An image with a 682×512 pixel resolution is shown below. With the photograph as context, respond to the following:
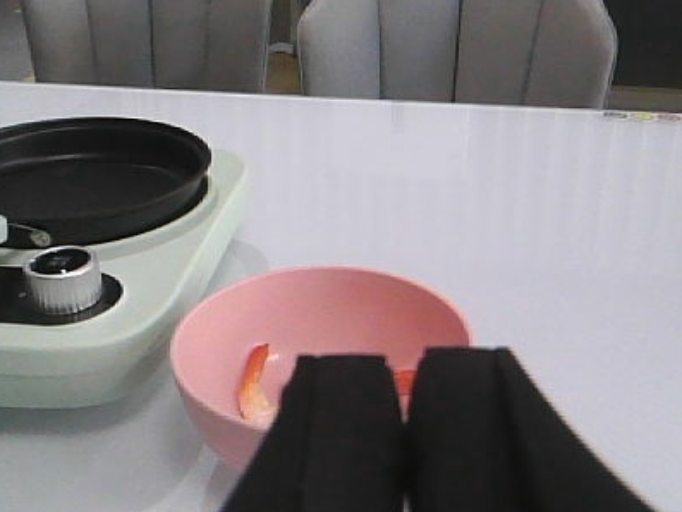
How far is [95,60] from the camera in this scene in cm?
173.8

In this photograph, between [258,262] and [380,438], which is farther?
[258,262]

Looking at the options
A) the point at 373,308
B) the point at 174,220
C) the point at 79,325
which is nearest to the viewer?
the point at 79,325

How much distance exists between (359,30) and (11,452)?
99.9 cm

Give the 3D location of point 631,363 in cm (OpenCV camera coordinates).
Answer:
(16.1, 5.9, 46.9)

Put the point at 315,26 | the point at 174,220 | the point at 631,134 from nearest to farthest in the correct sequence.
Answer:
the point at 174,220
the point at 631,134
the point at 315,26

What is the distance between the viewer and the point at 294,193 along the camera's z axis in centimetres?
67.2

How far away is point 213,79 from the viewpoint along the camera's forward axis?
1771 millimetres

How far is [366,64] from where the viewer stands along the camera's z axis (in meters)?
1.302

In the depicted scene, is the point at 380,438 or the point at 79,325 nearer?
the point at 380,438

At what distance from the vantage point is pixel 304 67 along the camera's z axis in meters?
1.264

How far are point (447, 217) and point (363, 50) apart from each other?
0.720 m

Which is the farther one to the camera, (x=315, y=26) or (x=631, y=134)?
(x=315, y=26)

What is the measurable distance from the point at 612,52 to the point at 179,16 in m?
0.949

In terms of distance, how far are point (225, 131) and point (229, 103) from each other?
0.292 feet

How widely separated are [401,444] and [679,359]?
416 millimetres

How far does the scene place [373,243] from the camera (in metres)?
0.597

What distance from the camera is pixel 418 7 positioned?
1.304m

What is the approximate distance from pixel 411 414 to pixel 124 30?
1771mm

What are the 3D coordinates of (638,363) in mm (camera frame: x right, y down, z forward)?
(165, 59, 469)

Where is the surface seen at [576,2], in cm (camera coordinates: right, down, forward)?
(34.1, -36.6, 118.7)

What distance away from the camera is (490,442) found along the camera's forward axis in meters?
0.098

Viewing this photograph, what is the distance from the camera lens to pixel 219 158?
0.575 m
